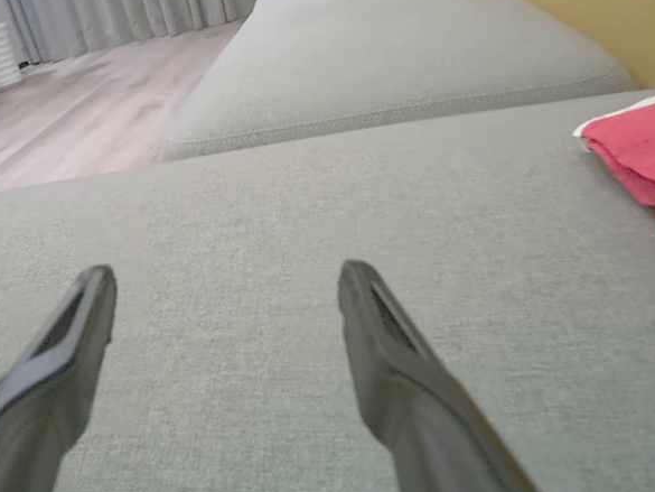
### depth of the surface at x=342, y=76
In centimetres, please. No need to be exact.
69

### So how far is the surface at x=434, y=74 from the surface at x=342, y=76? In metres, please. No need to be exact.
0.11

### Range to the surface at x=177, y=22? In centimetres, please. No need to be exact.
362

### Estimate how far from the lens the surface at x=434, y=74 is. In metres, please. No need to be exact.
0.66

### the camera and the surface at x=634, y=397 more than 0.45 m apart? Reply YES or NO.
NO

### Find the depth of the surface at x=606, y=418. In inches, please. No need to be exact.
8

